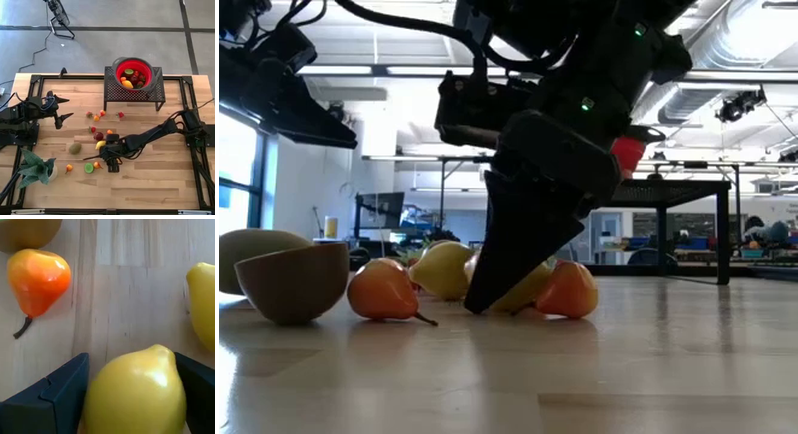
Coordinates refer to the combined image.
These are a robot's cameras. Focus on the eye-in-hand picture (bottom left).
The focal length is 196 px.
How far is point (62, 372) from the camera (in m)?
0.079
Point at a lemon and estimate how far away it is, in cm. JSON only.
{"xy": [135, 392], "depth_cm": 7.1}
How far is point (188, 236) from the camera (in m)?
0.124
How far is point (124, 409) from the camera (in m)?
0.070
